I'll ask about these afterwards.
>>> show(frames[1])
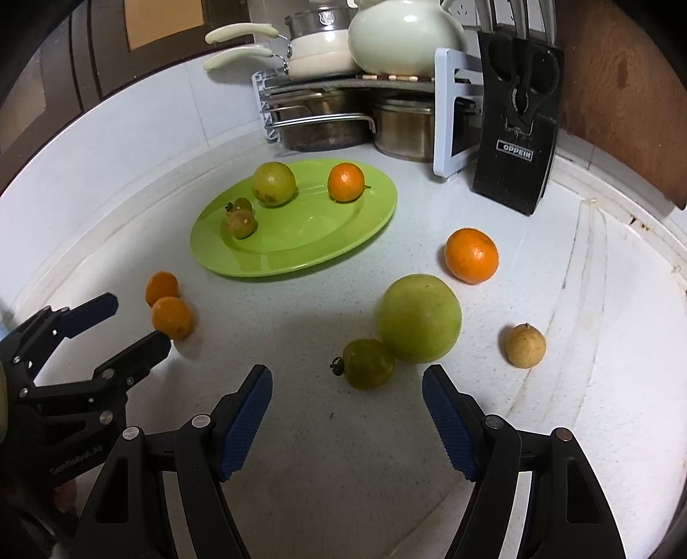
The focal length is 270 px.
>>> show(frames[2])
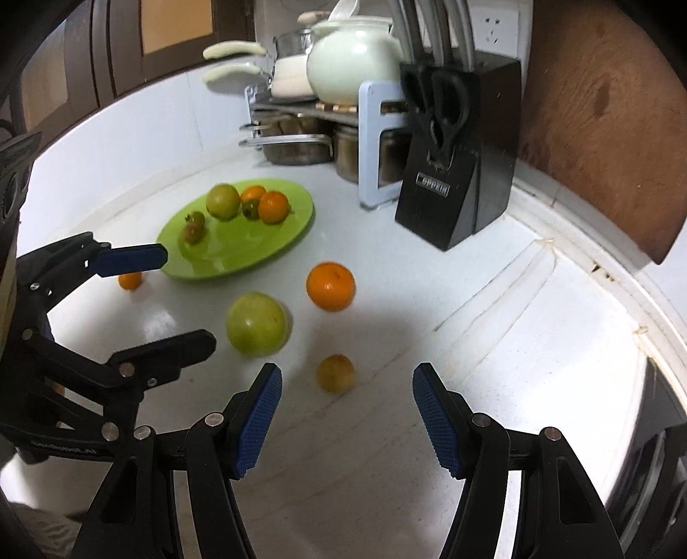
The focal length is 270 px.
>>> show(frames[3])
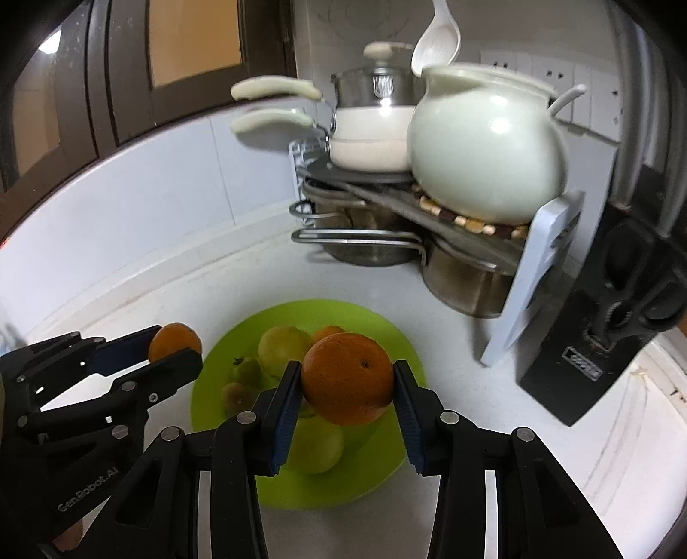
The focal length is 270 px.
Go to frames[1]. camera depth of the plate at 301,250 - 20.7 cm.
